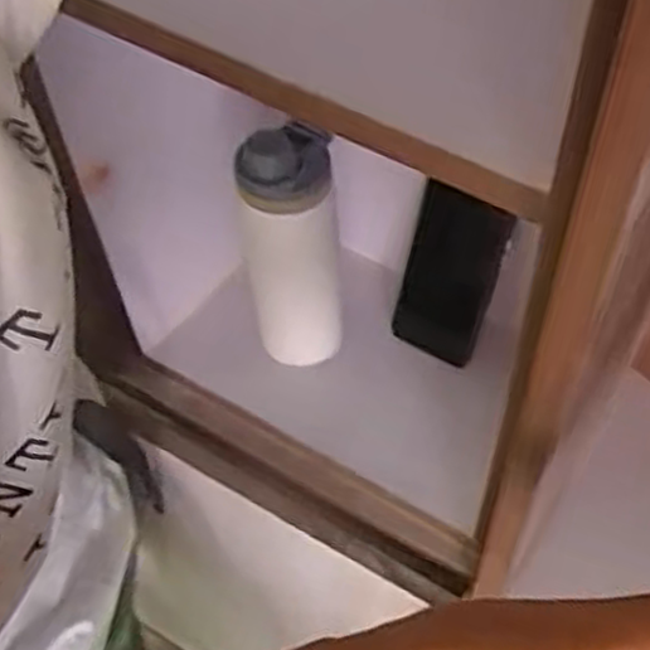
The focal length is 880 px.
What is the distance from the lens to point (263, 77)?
1.453 feet

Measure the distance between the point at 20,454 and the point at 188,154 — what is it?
0.422 metres

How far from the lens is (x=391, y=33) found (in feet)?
2.043

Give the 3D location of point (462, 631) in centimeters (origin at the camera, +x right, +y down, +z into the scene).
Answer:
(6.0, 13.3, 37.1)

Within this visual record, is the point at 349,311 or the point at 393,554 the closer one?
the point at 393,554

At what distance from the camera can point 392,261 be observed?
2.711 ft

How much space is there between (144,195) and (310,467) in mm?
251

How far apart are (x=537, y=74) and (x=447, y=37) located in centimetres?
6.8

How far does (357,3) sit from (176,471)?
0.400 metres

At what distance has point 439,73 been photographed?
0.623 metres

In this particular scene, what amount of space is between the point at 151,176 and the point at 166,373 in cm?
16.9

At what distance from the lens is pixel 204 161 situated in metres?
0.728

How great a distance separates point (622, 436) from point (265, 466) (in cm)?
29.4

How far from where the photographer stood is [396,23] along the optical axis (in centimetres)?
61.7

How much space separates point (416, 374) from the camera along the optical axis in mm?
747

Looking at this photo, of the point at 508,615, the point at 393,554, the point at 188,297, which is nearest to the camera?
the point at 508,615

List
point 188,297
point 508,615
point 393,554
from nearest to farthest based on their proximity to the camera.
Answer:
point 508,615 < point 393,554 < point 188,297

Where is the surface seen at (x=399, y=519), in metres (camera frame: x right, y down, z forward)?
(0.059, 0.153, 0.678)

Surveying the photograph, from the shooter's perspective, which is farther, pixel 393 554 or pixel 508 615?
pixel 393 554

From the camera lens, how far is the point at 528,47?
0.575m

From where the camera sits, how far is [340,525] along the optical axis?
692mm

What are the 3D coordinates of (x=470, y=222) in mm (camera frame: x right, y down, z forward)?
(131, -91, 784)
